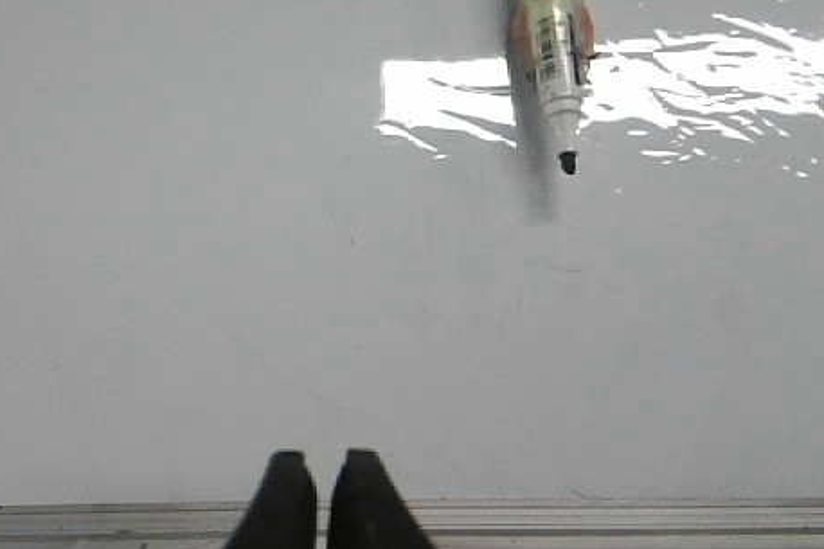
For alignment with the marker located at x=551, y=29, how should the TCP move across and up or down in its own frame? 8.4 cm to the right, 3.9 cm up
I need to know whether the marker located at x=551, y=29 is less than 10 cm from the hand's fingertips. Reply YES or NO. NO
